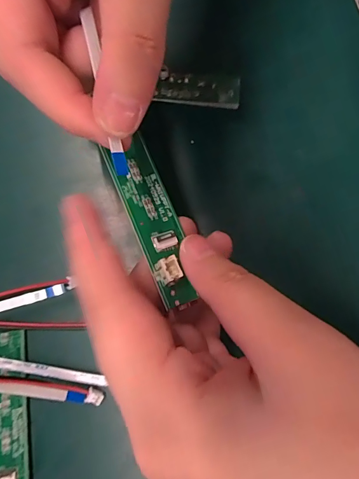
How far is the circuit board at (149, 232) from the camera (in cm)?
14.0
